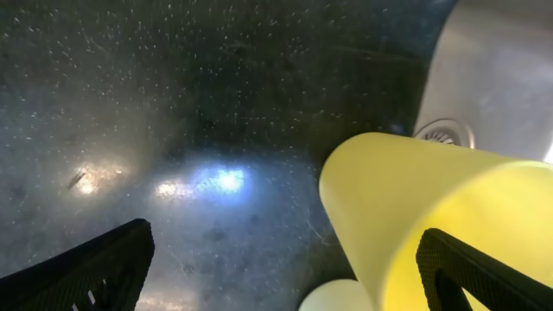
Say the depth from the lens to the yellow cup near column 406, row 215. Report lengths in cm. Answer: 8.7 cm
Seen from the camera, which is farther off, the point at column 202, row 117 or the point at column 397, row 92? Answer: the point at column 397, row 92
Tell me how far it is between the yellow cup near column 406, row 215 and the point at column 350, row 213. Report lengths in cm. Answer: 3.1 cm
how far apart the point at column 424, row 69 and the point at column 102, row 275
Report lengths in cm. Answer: 18.2 cm
